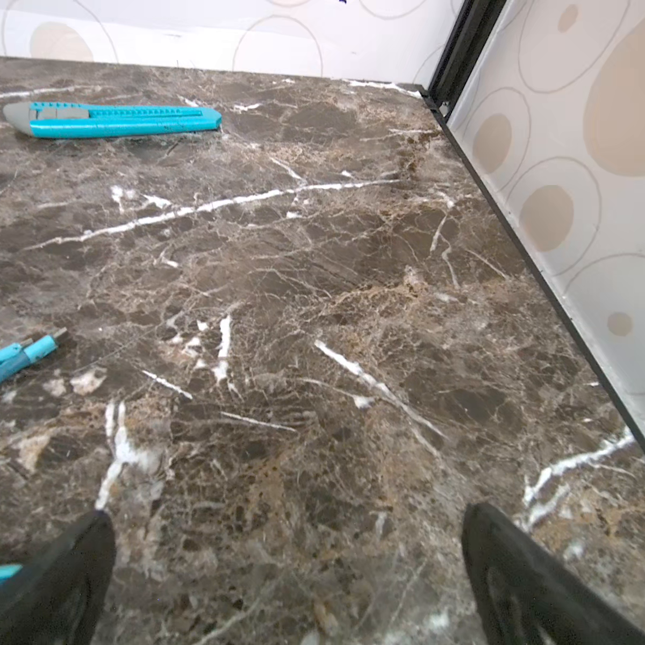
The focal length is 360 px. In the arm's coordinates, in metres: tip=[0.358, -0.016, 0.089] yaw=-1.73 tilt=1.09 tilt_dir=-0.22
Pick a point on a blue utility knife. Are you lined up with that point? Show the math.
Blue utility knife: pixel (114, 120)
Where the gripper would land if it went straight down: (265, 554)
Gap right in the picture ≈ -0.126 m
Gap up in the picture ≈ 0.266 m
Picture right, in the arm's axes = (cos(yaw), sin(yaw)) = (cos(-1.73), sin(-1.73)) = (-0.159, -0.987)
Picture up, in the arm's axes = (-sin(yaw), cos(yaw)) = (0.987, -0.159)
Move = gap right * picture right + gap up * picture up = -0.126 * (-0.159, -0.987) + 0.266 * (0.987, -0.159) = (0.283, 0.082) m
Goal = tip + move = (0.358, -0.016) + (0.283, 0.082) = (0.641, 0.066) m
Length of the move = sqrt(0.283^2 + 0.082^2) = 0.295 m
Lined up (within 0.02 m)? 0.295 >= 0.02, so no
